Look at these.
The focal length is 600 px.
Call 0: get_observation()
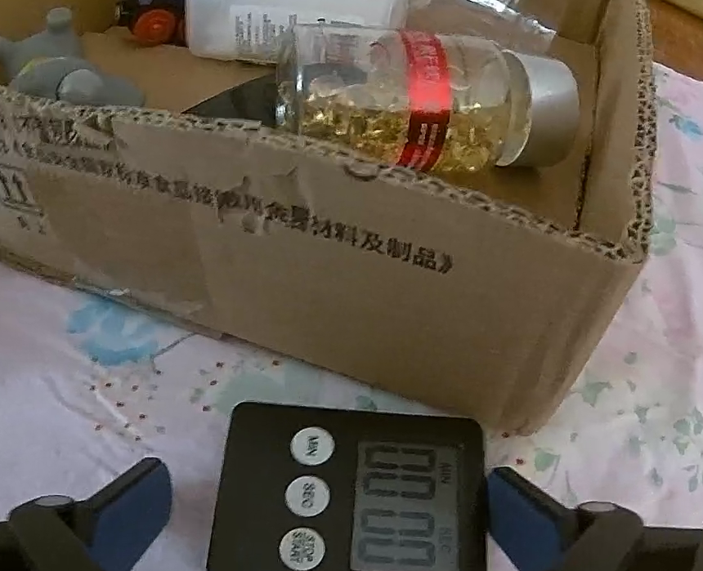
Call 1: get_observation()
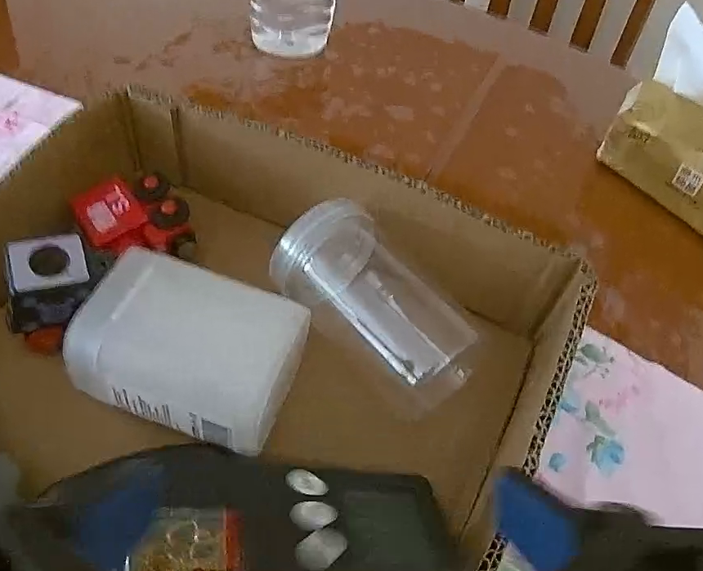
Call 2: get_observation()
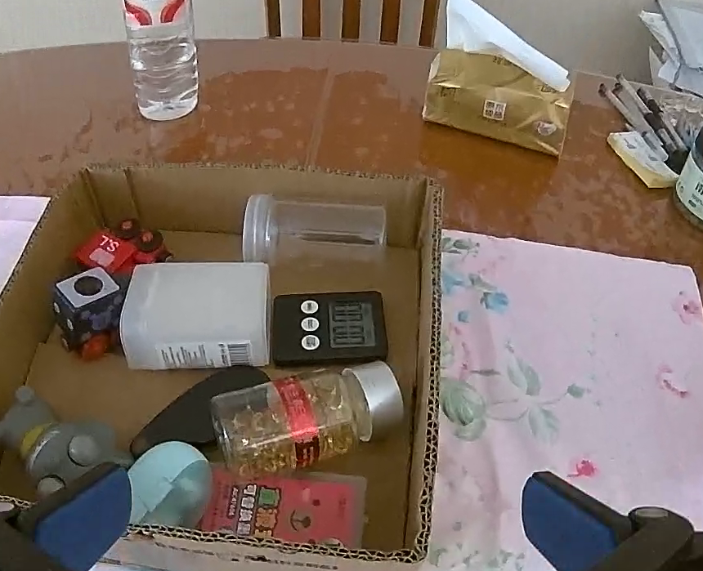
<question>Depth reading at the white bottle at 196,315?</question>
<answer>331 millimetres</answer>
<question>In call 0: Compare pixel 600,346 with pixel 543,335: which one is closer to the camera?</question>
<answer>pixel 543,335</answer>
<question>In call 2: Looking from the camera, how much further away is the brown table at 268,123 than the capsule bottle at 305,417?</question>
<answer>269 millimetres</answer>
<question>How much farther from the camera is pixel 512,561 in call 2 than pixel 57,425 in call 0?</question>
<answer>138 millimetres</answer>
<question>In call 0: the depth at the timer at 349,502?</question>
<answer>145 millimetres</answer>
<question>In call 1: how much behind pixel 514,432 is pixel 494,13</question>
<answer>819 millimetres</answer>
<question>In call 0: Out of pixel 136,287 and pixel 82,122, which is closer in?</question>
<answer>pixel 82,122</answer>
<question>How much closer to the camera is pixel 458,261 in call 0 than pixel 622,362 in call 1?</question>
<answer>183 millimetres</answer>
